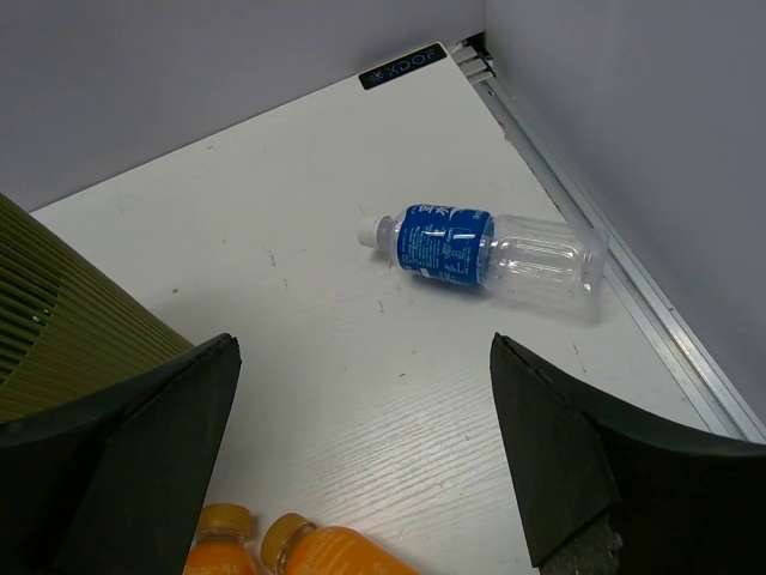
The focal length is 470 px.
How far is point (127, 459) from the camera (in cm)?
8.5
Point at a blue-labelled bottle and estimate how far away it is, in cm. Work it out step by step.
Position in the image: (535, 262)
Opposite edges: (358, 234), (601, 273)
Apparent span = √((601 − 358)² + (273 − 234)²) = 246 px
Physical span ≈ 21.7 cm
Distance from the camera = focal length × physical span / apparent span = 470 × 21.7 / 246 = 41.5 cm
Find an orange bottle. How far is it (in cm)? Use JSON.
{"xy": [296, 548], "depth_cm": 31.2}
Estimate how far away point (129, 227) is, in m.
0.559
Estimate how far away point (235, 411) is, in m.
0.417
